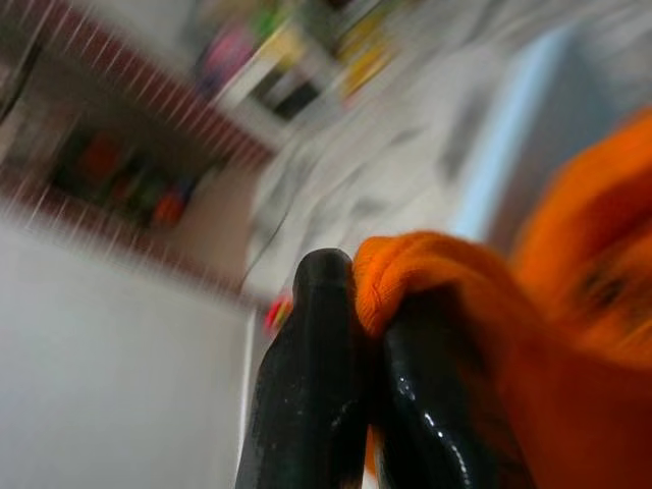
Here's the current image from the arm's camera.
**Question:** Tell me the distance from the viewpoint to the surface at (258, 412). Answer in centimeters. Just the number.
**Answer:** 5.9

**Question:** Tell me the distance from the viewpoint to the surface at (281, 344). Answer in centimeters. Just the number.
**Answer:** 6.3

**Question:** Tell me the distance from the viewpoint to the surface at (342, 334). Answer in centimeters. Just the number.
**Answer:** 6.1

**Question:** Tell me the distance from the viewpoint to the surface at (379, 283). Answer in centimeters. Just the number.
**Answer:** 6.6

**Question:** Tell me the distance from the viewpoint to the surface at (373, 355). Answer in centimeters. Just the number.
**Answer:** 6.4

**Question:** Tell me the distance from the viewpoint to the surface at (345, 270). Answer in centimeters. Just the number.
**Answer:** 7.5

